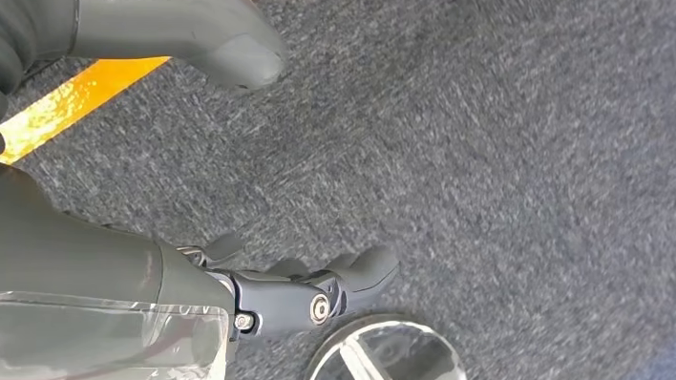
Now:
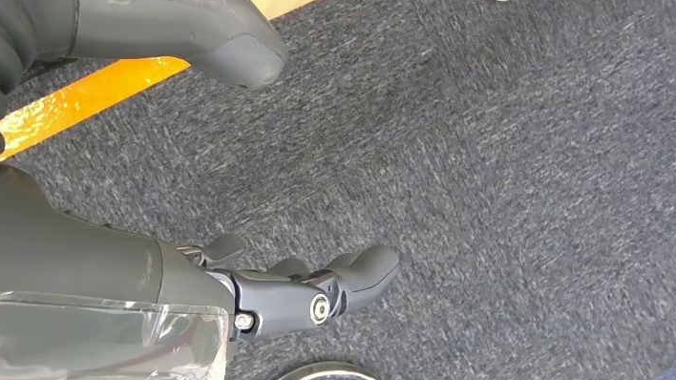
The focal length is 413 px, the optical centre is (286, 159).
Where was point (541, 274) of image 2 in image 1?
[594, 209]
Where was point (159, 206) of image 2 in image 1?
[197, 175]
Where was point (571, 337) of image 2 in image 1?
[629, 272]
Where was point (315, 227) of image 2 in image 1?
[354, 182]
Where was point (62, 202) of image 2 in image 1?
[102, 180]
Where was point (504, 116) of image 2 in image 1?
[542, 48]
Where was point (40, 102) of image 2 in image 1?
[70, 83]
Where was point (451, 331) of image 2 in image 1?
[502, 275]
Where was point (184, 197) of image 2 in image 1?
[221, 163]
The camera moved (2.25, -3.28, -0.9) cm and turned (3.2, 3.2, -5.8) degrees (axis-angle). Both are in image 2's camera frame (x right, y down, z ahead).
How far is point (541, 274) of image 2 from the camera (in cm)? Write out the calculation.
In image 1: (594, 209)
Lens distortion: small
Without the rotation = (594, 209) rotated by (-3.2, -3.2, 5.8) degrees = (555, 259)
Parallax in y = 259 - 274 = -15 px
Pixels from centre = 259 - 159 = 100 px
Depth = (focal length × move down - pixels from centre × move ahead) / parallax = (413 × (-3.28) - 100 × (-0.9)) / (-15) = (-1354.64 - (-90)) / (-15) = -1264.64 / (-15) = 84.3 cm
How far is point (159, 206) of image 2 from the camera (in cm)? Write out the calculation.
In image 1: (197, 175)
Lens distortion: small
Without the rotation = (197, 175) rotated by (-3.2, -3.2, 5.8) degrees = (170, 188)
Parallax in y = 188 - 206 = -18 px
Pixels from centre = 188 - 159 = 29 px
Depth = (focal length × move down - pixels from centre × move ahead) / parallax = (413 × (-3.28) - 29 × (-0.9)) / (-18) = (-1354.64 - (-26.1)) / (-18) = -1328.54 / (-18) = 73.8 cm
